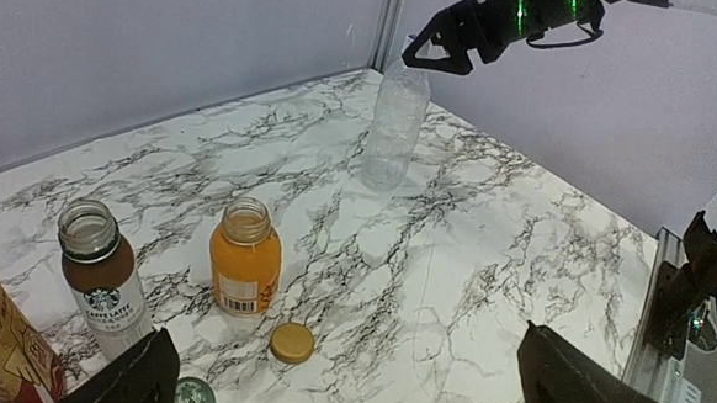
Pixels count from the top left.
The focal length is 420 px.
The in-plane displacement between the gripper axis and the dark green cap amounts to 124 millimeters to the left and 220 millimeters down.
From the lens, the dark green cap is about 277 millimeters away.
